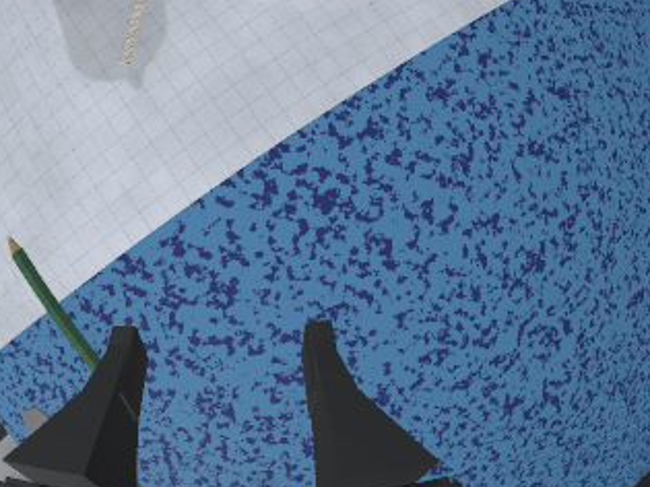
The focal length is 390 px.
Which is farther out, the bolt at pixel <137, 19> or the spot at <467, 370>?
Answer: The spot at <467, 370>.
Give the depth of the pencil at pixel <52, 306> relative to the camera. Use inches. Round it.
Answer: 6 inches.
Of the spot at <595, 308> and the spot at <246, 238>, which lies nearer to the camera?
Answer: The spot at <246, 238>.
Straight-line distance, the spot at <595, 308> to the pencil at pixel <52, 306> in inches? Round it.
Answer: 12 inches.
